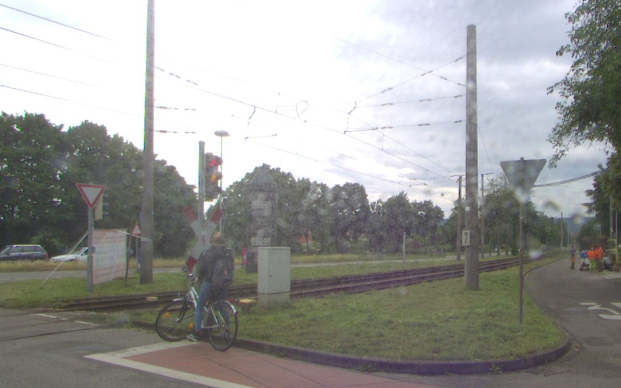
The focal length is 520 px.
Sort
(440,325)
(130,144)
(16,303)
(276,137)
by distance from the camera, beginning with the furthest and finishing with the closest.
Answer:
(130,144) > (276,137) > (16,303) > (440,325)

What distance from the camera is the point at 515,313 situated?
35.1 ft

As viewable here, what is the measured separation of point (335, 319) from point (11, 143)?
2098 inches

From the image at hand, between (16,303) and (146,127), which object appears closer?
(16,303)

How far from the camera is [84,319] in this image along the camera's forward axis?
1139 cm

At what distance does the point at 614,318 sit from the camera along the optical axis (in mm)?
11086

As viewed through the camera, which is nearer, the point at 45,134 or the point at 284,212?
the point at 45,134

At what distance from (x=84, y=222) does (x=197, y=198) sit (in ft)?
40.9

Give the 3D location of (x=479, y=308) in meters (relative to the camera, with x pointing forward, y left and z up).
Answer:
(11.54, -3.92, -2.54)

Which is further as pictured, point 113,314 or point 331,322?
point 113,314

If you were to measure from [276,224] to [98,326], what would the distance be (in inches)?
650

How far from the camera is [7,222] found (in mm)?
50571

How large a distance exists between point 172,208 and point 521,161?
2154 inches

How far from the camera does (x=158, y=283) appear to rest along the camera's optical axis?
19.9 m

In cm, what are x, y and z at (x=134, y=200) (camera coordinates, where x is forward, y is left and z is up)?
(5833, 1824, -83)

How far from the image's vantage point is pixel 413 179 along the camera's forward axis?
32.4 meters

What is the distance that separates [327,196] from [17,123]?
131 ft

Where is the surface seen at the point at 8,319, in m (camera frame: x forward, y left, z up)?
(11.47, 6.08, -2.50)

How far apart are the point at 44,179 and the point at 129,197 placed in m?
8.26

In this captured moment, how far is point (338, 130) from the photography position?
1875cm

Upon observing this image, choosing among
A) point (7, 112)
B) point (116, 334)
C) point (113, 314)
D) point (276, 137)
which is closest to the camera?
point (116, 334)

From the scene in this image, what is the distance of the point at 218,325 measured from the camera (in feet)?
25.5

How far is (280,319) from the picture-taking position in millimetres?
9404
